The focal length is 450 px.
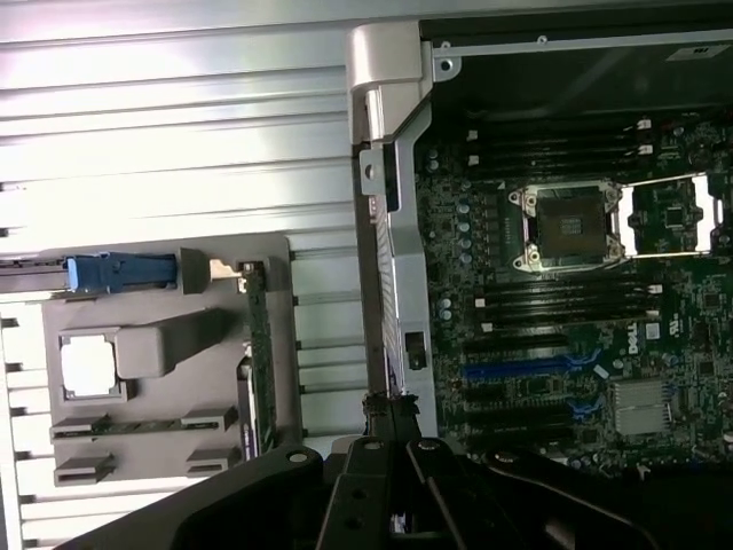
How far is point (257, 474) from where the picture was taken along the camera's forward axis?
0.307 feet

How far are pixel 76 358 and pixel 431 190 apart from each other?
331 millimetres

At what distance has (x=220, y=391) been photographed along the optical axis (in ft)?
1.300

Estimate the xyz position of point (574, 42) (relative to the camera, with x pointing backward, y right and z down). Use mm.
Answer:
(-230, 108, -122)

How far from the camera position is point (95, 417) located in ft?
1.270

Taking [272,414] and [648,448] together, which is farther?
[648,448]

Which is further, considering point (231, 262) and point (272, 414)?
point (231, 262)

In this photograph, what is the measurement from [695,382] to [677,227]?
0.444ft

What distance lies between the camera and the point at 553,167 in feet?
1.240

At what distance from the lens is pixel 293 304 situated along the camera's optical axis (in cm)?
39.9

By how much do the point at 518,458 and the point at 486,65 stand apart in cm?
21.5

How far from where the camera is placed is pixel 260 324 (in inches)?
13.50

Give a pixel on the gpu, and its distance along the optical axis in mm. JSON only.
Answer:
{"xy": [258, 345], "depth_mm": 330}

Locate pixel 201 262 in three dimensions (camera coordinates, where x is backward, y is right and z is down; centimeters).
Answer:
(-38.6, -14.1, -1.5)

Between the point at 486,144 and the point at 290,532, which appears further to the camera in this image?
the point at 486,144

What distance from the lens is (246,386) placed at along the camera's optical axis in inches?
12.58

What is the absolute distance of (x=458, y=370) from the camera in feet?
1.259

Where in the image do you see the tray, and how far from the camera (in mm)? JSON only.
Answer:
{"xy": [159, 395], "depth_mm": 394}

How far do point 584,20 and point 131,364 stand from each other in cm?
30.5
